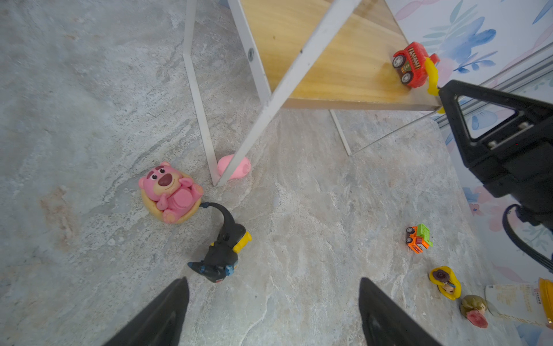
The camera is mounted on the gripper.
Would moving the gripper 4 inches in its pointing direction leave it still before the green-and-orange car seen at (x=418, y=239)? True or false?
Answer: true
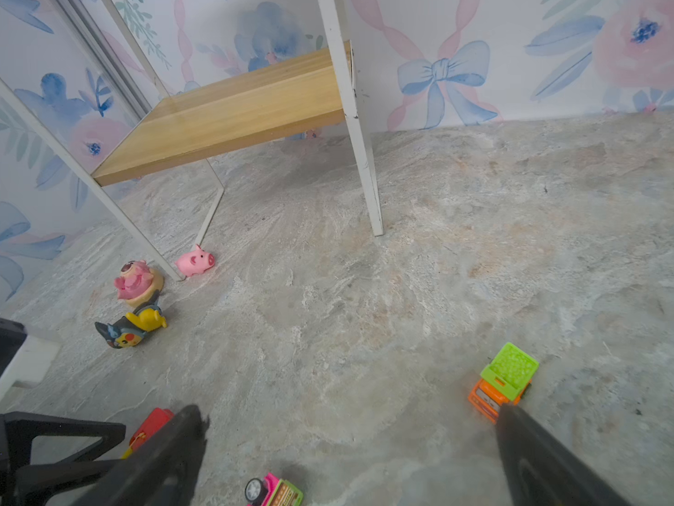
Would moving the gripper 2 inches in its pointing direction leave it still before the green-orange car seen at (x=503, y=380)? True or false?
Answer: true
